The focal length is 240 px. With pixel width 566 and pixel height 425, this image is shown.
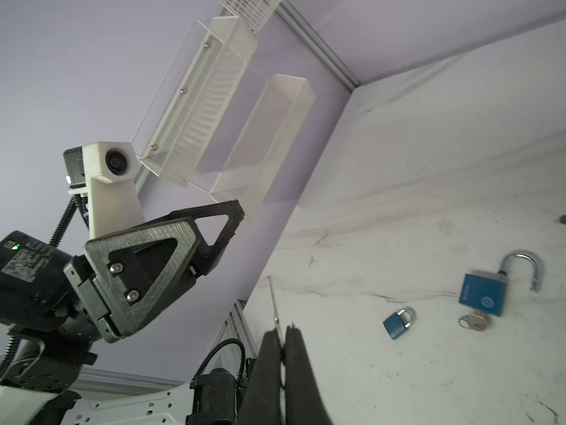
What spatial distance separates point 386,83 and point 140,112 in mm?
591

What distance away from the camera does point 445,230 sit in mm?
343

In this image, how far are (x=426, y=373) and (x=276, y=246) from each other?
0.454 meters

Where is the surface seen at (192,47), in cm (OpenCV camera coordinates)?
(-20.9, -35.8, 54.0)

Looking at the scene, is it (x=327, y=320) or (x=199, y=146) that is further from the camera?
(x=199, y=146)

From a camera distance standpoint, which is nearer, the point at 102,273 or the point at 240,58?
the point at 102,273

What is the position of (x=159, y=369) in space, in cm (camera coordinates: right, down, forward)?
(-36.3, 42.9, 70.7)

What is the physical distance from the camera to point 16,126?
1.492ft

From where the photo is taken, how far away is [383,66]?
622 mm

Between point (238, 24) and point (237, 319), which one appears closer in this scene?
point (238, 24)

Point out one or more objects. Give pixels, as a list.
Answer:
- key (273, 301)

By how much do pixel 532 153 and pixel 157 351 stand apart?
0.896m

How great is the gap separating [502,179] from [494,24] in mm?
286

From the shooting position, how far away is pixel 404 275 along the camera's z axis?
14.32 inches

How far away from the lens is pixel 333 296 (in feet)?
1.501

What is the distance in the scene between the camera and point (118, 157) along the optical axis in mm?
202

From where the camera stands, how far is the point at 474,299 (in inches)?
10.86

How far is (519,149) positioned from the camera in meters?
0.310
